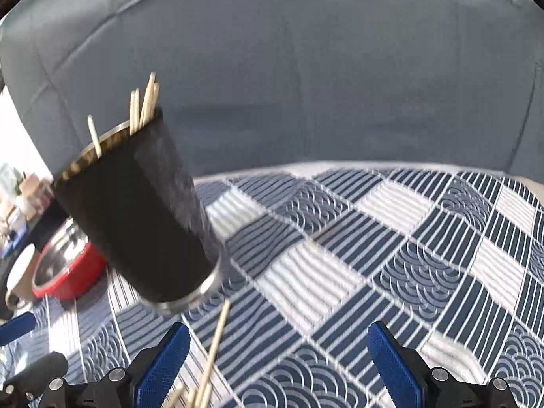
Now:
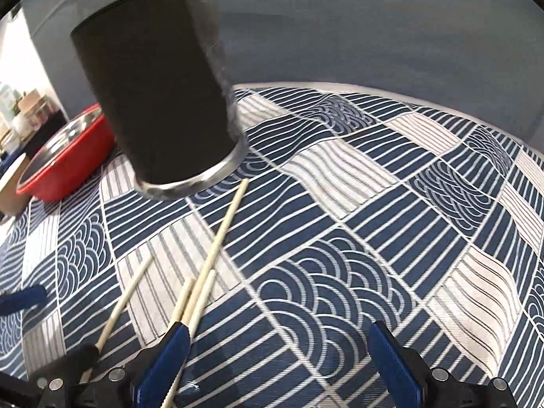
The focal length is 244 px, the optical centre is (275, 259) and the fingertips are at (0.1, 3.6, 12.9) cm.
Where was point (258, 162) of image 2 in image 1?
[237, 278]
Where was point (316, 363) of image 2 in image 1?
out of view
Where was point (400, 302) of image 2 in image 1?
[356, 400]
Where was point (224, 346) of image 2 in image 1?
out of view
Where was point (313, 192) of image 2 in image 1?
[283, 310]
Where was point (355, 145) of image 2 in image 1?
[324, 245]
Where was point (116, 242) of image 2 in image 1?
[131, 352]
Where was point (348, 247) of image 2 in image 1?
[313, 359]
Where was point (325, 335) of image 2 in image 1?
out of view
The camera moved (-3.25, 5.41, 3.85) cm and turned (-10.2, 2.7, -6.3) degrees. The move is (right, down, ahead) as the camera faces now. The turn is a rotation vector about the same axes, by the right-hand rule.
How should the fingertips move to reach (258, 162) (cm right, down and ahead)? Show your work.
Match in image 1: (237, 278)
Lens distortion: too large to triangulate
Depth by eye ≈ 19.6 cm
Right of the camera ≈ -1.4 cm
Down from the camera ≈ -8.3 cm
From the fingertips = (right, down, depth) − fingertips = (-1.4, -8.3, 19.6) − (0.1, 3.6, 12.9) = (-1.5, -11.9, 6.7) cm
Between the fingers? no
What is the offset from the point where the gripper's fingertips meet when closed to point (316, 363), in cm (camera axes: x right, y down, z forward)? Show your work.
Match in image 1: out of view, so can't triangulate
Depth by eye ≈ 11.5 cm
Right of the camera ≈ 2.1 cm
Down from the camera ≈ 5.3 cm
From the fingertips = (right, down, depth) − fingertips = (2.1, 5.3, 11.5) − (0.1, 3.6, 12.9) = (2.0, 1.7, -1.4) cm
Between the fingers? maybe
